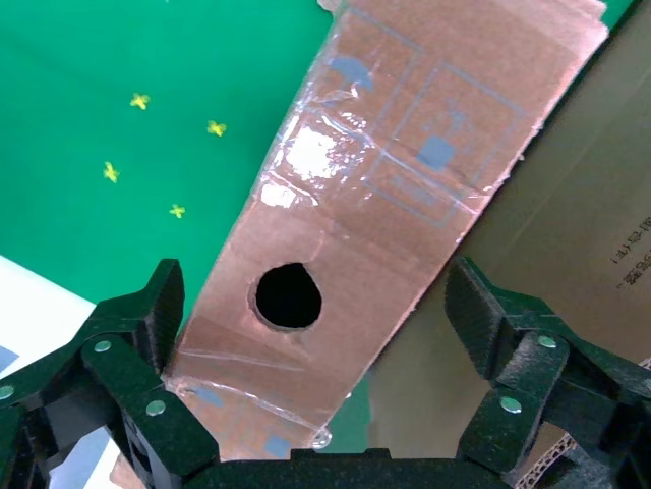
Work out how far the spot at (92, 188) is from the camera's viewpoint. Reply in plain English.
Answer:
Measured from the camera, the spot at (92, 188) is 35.7 cm away.
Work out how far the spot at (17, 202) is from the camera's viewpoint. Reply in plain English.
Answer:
Measured from the camera, the spot at (17, 202) is 36.4 cm away.
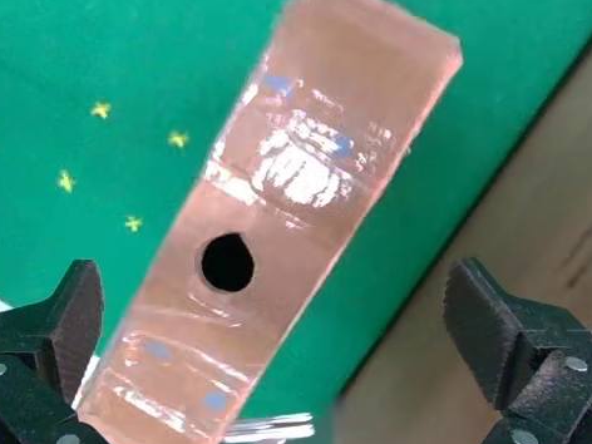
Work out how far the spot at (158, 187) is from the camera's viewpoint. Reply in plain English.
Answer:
Measured from the camera, the spot at (158, 187) is 41.2 cm away.
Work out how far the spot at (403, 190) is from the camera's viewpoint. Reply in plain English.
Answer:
Measured from the camera, the spot at (403, 190) is 40.6 cm away.
